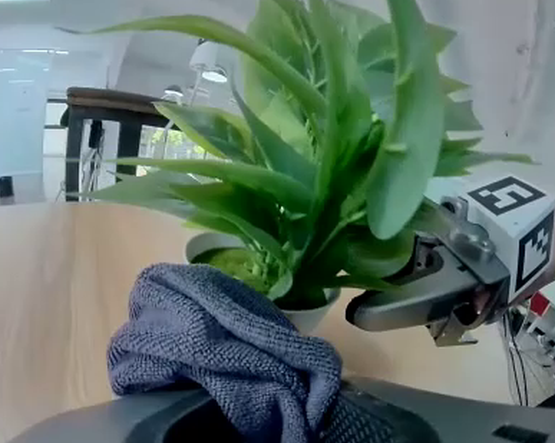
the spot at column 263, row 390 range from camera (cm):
6.0
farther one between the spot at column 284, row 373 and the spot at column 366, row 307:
spot at column 366, row 307
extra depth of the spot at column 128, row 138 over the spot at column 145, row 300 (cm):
46.0
